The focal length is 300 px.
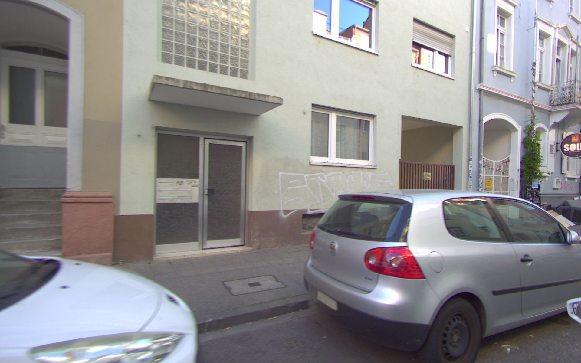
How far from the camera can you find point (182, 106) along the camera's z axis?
520 cm

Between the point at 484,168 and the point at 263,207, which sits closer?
the point at 263,207

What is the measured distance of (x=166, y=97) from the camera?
502cm

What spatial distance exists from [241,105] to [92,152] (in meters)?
2.48

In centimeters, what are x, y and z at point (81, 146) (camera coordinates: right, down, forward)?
(-318, -54, 448)

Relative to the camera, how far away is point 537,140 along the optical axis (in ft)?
41.2

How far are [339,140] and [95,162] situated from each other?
5.16 meters

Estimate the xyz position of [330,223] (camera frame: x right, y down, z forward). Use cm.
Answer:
(42, 42, 328)

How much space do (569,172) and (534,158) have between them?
4460 millimetres

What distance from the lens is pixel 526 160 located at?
36.2ft

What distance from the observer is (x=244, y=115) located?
5.80 meters

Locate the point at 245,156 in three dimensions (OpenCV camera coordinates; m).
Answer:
(-0.95, -0.52, 6.01)

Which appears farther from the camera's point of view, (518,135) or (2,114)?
(518,135)

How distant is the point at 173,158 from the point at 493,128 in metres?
12.3

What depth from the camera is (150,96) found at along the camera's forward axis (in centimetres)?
494

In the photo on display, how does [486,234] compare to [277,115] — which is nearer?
[486,234]

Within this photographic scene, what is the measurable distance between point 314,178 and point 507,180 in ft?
29.8

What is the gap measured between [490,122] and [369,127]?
7169 millimetres

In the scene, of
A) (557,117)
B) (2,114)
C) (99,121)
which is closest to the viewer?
(99,121)

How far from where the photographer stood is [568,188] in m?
14.0

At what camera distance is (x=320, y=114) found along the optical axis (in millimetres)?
7194

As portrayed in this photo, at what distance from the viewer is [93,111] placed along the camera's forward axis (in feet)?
14.9

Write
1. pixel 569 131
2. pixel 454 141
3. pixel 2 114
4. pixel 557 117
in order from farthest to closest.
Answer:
1. pixel 569 131
2. pixel 557 117
3. pixel 454 141
4. pixel 2 114
